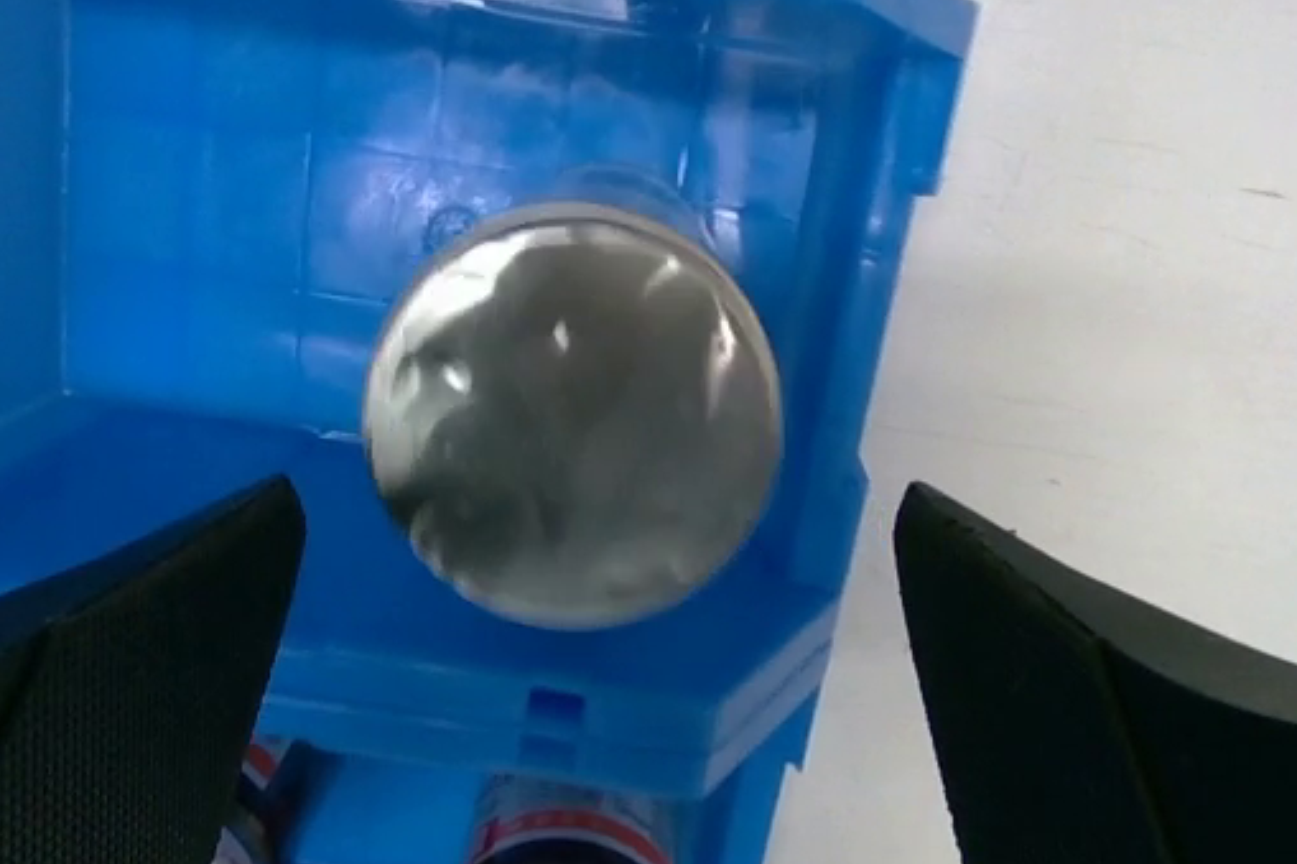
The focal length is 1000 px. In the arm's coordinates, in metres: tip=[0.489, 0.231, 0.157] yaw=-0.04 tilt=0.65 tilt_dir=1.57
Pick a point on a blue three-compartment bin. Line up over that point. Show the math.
Blue three-compartment bin: pixel (169, 82)
Spot straight below the gripper: (595, 503)
Error right in the picture: about -0.124 m
Error up in the picture: about 0.067 m
Picture right, in the arm's axes = (cos(yaw), sin(yaw)) = (cos(-0.04), sin(-0.04)) = (0.999, -0.040)
Picture up, in the arm's axes = (-sin(yaw), cos(yaw)) = (0.040, 0.999)
Move = error right * picture right + error up * picture up = -0.124 * (0.999, -0.040) + 0.067 * (0.040, 0.999) = (-0.121, 0.072) m
Goal = tip + move = (0.489, 0.231) + (-0.121, 0.072) = (0.368, 0.303) m
Distance to move = sqrt((-0.121)^2 + 0.072^2) = 0.141 m
Already lined up (within 0.02 m)? 0.141 >= 0.02, so no
